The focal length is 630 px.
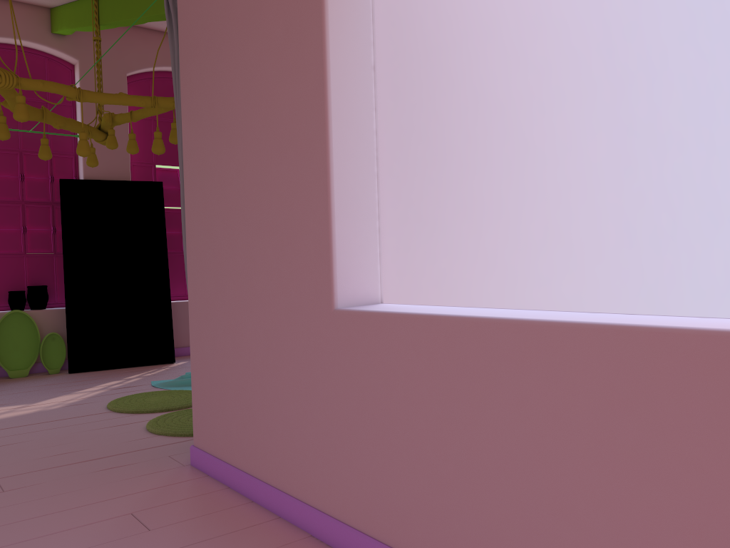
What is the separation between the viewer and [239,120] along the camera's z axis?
2955 millimetres

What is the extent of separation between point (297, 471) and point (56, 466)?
1.76 m

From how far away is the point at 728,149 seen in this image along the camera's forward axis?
15.4 feet

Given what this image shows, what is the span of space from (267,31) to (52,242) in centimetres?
572

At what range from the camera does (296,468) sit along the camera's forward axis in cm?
267

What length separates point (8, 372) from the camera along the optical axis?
6.74 metres

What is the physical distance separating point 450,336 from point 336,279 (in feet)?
2.10

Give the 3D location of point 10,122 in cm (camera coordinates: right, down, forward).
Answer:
(-401, -180, 715)

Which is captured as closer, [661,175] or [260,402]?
[260,402]

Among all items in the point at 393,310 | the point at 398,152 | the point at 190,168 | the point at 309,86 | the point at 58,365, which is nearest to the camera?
the point at 393,310

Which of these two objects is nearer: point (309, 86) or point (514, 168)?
point (309, 86)

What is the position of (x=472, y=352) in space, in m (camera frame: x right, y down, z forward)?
(0.32, 0.21, 1.86)

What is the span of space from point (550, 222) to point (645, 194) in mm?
1006

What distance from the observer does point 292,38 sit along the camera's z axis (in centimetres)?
257

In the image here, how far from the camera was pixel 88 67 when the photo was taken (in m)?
7.45

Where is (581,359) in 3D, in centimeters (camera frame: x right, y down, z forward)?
(54, 20, 157)

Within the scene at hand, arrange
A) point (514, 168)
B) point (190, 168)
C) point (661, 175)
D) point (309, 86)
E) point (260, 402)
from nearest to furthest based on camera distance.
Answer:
1. point (309, 86)
2. point (260, 402)
3. point (514, 168)
4. point (190, 168)
5. point (661, 175)

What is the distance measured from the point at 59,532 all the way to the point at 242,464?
82 centimetres

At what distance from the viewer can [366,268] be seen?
2505mm

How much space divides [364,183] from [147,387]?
4.28 meters

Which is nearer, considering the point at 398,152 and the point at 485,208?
the point at 398,152

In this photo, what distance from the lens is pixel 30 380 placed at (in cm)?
659

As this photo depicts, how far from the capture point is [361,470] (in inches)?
91.0
